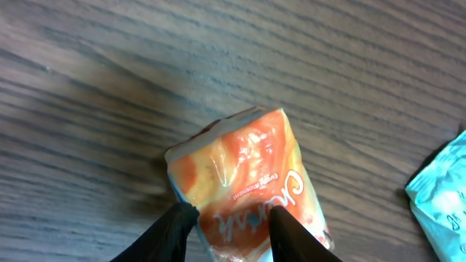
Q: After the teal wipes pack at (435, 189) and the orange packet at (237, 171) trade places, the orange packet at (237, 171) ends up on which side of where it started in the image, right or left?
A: Right.
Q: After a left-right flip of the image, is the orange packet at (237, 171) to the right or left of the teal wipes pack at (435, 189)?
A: Right.
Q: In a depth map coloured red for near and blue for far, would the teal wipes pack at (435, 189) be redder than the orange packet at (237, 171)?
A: No.
